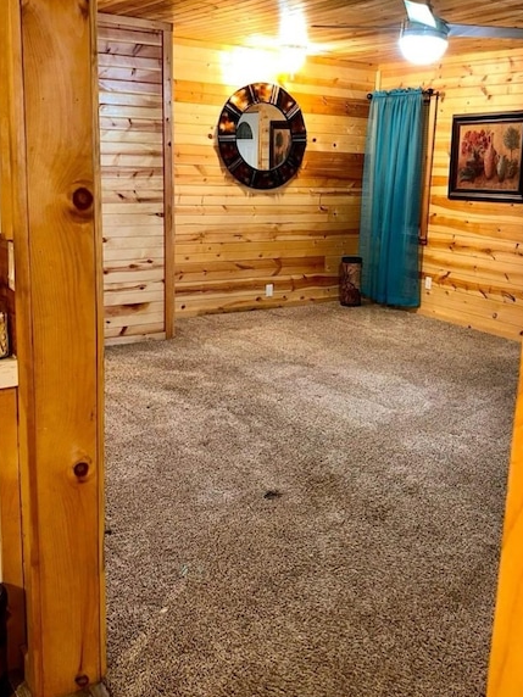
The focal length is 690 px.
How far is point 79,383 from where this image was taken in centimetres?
182

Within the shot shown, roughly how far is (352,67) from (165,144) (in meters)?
2.39

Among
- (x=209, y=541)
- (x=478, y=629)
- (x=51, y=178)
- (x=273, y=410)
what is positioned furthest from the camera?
(x=273, y=410)

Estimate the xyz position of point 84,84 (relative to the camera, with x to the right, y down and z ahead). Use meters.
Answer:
(-0.42, -0.64, 1.66)

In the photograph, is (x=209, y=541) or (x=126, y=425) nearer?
(x=209, y=541)

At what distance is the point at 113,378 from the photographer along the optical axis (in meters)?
4.57

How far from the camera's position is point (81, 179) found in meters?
1.71

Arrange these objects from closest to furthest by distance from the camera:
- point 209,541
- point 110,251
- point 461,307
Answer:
point 209,541
point 110,251
point 461,307

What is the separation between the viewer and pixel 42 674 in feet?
6.27

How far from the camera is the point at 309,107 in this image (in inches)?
252

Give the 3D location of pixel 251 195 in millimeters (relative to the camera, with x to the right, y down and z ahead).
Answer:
(-86, -1397, 6246)

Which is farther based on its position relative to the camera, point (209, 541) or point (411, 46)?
point (411, 46)

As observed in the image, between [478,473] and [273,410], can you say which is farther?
[273,410]

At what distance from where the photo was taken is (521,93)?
5266mm

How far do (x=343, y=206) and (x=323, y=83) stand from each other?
47.2 inches

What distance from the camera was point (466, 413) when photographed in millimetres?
4012

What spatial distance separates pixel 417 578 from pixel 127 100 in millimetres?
3961

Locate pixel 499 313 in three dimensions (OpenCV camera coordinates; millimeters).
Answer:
(2041, -299, 5799)

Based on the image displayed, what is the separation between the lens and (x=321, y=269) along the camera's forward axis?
6.88m

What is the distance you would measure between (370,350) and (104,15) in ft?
10.1

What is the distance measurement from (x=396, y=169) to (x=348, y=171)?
671 mm

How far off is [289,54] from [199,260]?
6.54ft

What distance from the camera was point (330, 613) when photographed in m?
2.27
